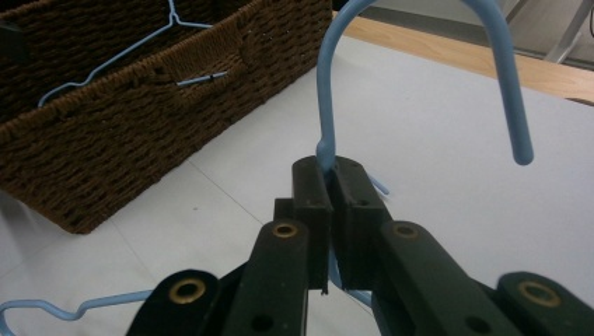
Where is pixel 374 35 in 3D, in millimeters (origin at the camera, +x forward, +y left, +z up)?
(478, -123, 208)

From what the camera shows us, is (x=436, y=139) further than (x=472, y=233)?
Yes

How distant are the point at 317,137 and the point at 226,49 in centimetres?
12.5

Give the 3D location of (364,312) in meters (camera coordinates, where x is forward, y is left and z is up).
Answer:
(0.207, -0.047, -0.099)

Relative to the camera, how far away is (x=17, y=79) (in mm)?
386

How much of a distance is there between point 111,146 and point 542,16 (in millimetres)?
2098

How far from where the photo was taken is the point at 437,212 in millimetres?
248

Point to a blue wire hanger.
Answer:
(499,42)

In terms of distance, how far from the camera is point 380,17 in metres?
1.782

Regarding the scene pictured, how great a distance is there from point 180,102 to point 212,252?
0.140 m

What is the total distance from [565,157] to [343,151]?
19.2 cm

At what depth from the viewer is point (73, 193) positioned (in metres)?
0.255

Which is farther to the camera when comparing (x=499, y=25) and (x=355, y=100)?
(x=355, y=100)

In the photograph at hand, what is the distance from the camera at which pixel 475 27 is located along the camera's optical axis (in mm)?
1483

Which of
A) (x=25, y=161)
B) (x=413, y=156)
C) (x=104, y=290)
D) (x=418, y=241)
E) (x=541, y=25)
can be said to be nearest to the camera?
(x=418, y=241)

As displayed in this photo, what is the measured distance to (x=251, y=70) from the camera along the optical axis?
340 millimetres

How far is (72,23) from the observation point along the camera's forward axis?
399 mm

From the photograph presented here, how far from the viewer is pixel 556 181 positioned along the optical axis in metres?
0.251
